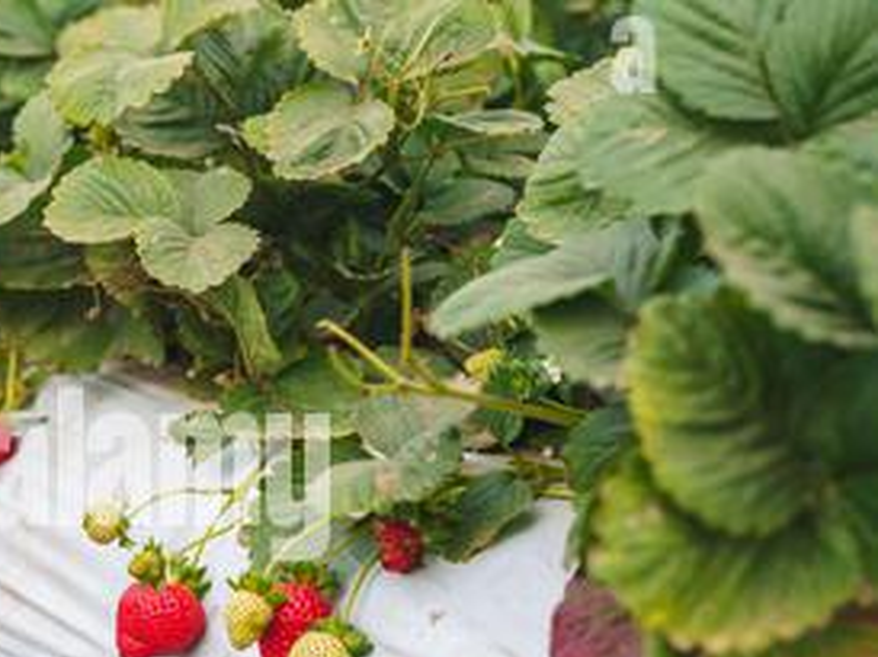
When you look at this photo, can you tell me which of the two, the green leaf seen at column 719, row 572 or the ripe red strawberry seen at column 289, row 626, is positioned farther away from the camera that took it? The ripe red strawberry is deeper.
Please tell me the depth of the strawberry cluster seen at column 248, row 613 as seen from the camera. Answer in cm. It's about 84.7 cm away.
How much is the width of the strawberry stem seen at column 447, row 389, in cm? Close to 0.4 cm.
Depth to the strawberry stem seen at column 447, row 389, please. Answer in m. The strawberry stem seen at column 447, row 389 sits about 0.808 m away.
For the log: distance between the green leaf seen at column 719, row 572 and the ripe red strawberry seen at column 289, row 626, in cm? It comes to 19.1 cm.
